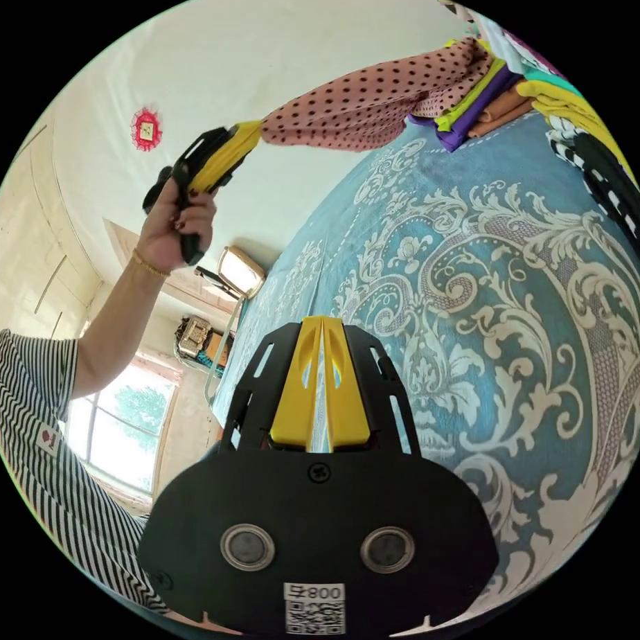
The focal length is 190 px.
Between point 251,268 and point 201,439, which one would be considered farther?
point 201,439

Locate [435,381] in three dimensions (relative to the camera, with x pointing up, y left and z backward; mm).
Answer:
(-46, -87, -126)

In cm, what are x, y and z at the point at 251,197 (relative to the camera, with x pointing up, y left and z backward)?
(66.6, 37.2, -89.5)

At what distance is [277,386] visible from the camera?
0.075 m

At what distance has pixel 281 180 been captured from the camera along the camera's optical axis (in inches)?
31.15

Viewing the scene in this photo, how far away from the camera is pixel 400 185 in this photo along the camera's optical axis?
11.92 inches

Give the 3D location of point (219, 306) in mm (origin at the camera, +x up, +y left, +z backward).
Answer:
(194, 1403, -2490)

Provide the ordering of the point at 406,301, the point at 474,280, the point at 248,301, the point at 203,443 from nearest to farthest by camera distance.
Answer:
1. the point at 474,280
2. the point at 406,301
3. the point at 248,301
4. the point at 203,443

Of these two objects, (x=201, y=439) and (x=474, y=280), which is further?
(x=201, y=439)

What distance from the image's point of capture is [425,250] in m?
0.193

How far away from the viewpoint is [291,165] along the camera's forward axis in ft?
2.355

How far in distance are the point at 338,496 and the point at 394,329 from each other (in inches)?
6.69

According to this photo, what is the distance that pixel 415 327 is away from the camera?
0.166 m

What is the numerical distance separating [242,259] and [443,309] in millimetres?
1348

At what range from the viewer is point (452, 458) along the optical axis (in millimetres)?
86

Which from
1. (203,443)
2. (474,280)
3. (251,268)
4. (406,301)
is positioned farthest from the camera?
(203,443)

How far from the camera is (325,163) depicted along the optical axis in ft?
2.252

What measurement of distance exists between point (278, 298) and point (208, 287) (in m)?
1.737

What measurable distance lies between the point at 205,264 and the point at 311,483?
6.144 feet

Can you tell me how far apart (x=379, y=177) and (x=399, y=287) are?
391mm

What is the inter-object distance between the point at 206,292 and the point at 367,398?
2594mm

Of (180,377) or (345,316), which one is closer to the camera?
(345,316)

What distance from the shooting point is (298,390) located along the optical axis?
0.243 ft
